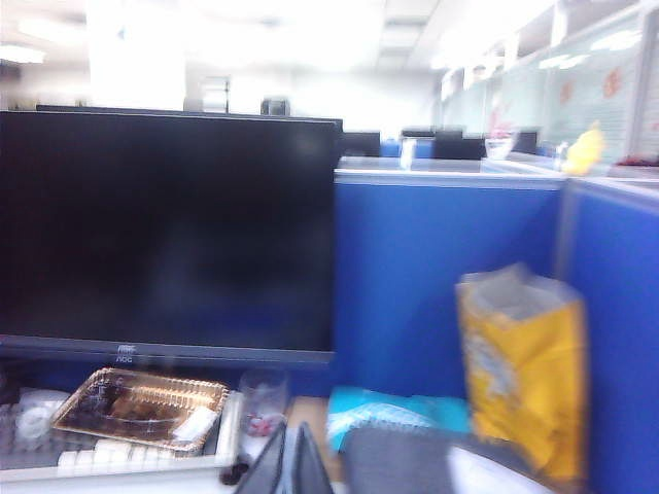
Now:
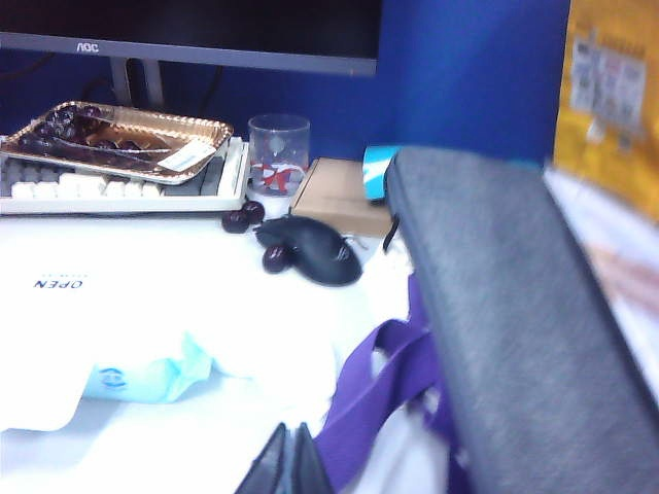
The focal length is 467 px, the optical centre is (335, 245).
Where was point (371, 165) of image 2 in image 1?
[333, 415]
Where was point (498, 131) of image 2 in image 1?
[429, 376]
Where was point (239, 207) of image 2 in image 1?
[232, 464]
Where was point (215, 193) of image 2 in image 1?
[214, 452]
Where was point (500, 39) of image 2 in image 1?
[421, 317]
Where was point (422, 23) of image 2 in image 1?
[365, 307]
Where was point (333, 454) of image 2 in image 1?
out of view
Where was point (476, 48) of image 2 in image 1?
[405, 323]
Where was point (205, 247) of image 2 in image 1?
out of view
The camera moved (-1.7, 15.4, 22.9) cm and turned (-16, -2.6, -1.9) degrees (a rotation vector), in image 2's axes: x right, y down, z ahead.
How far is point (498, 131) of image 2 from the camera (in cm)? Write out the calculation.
Same point in image 1: (429, 376)
Lens distortion: small
Corrected for the turn = (429, 376) rotated by (16, 2.6, 1.9) degrees = (445, 246)
Disparity in y = 246 - 131 = 115 px
Pixels from centre = 246 - 245 = 1 px
Depth = (focal length * move down - pixels from centre * move ahead) / disparity = (467 * 15.4 - 1 * 22.9) / 115 = (7191.8 - 22.9) / 115 = 7168.9 / 115 = 62.3 cm
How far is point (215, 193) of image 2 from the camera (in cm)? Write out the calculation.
Same point in image 1: (214, 452)
Lens distortion: small
Corrected for the turn = (214, 452) rotated by (16, 2.6, 1.9) degrees = (241, 305)
Disparity in y = 305 - 193 = 112 px
Pixels from centre = 305 - 245 = 60 px
Depth = (focal length * move down - pixels from centre * move ahead) / disparity = (467 * 15.4 - 60 * 22.9) / 112 = (7191.8 - 1374) / 112 = 5817.8 / 112 = 51.9 cm
